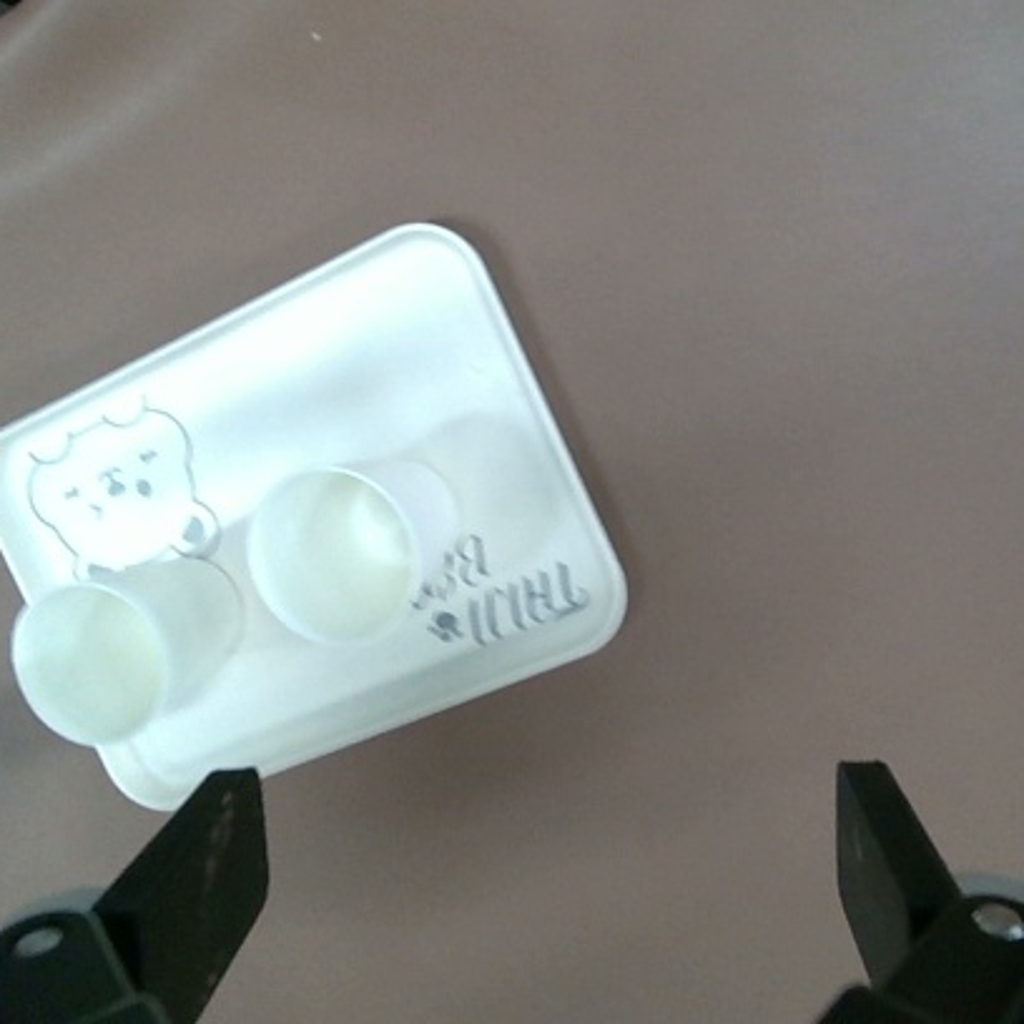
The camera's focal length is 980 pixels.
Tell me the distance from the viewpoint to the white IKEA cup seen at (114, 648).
The camera sees the white IKEA cup seen at (114, 648) at a depth of 17.3 inches.
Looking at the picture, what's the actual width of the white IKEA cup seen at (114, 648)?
Side to side, the width of the white IKEA cup seen at (114, 648) is about 2.7 inches.
